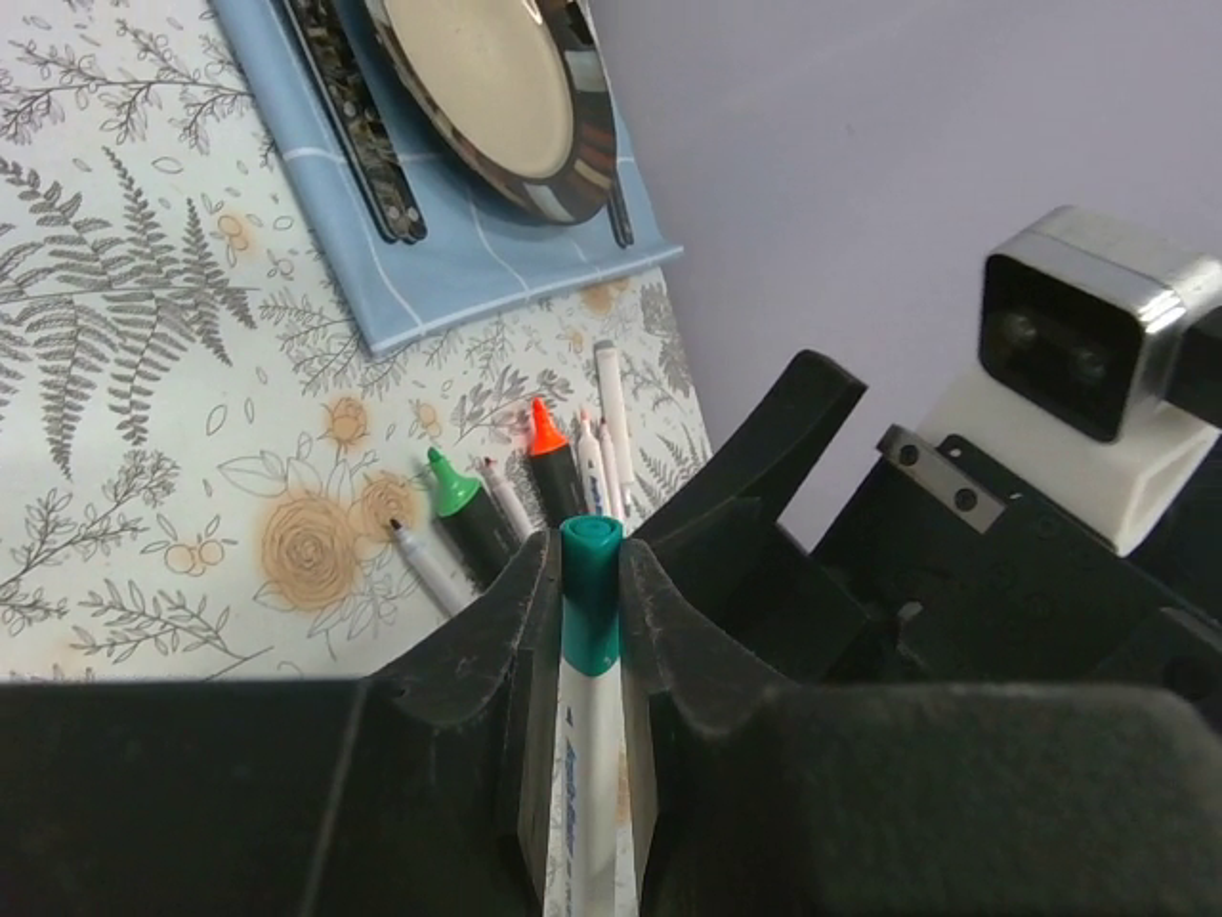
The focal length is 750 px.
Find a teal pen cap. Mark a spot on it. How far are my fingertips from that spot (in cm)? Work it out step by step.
Where the fingertips would meet: at (589, 556), depth ≈ 14.9 cm
Teal pen cap: at (592, 539), depth ≈ 14.1 cm
Forward = object depth - fingertip depth = 14.1 - 14.9 = -0.8 cm
Right of the fingertips ≈ 0.1 cm
Down from the fingertips ≈ -0.4 cm
Distance = √(forward² + right² + down²) = √((-0.8)² + 0.1² + (-0.4)²) = 0.9 cm
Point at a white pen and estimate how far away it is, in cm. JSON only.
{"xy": [422, 562], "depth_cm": 31.2}
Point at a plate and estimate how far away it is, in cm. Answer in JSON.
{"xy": [506, 77], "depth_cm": 43.5}
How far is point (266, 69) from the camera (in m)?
0.295
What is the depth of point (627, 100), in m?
0.624
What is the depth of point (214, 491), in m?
0.250
